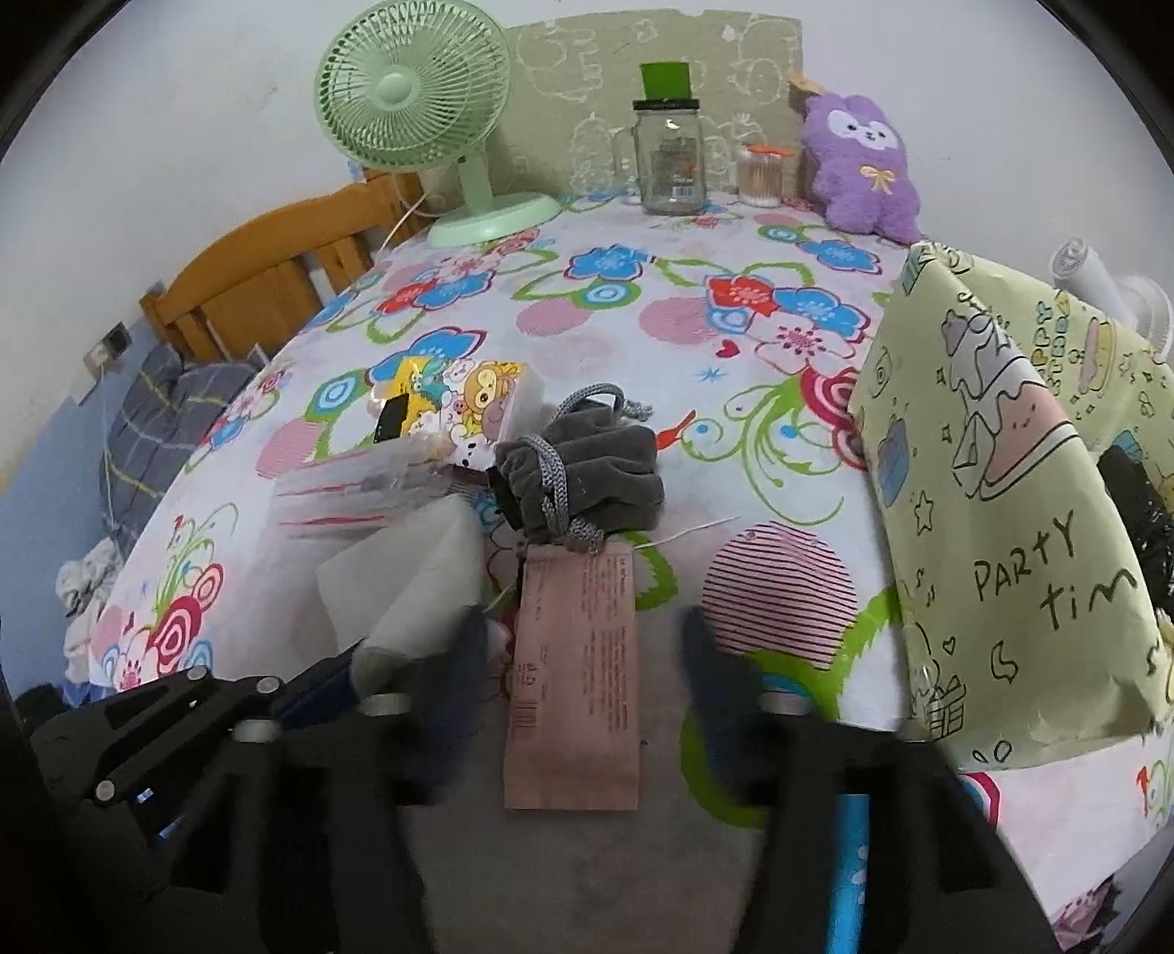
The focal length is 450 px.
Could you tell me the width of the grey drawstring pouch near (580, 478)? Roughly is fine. 55 mm
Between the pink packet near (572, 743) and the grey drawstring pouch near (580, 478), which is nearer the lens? the pink packet
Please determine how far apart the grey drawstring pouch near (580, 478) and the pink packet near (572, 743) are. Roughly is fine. 86 mm
